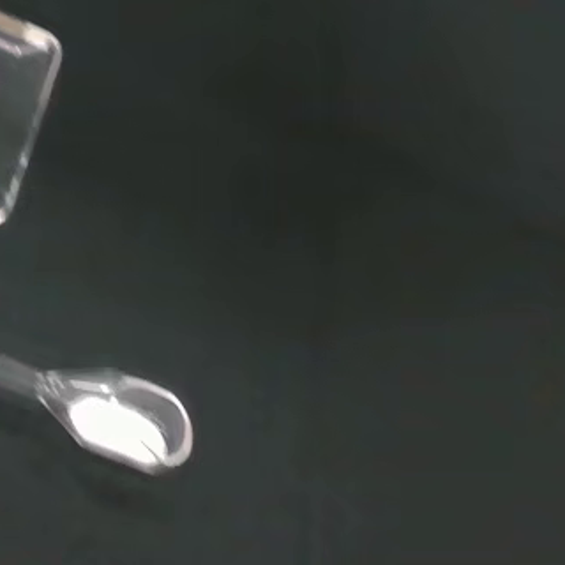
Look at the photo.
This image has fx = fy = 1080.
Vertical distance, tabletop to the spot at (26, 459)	0 mm.
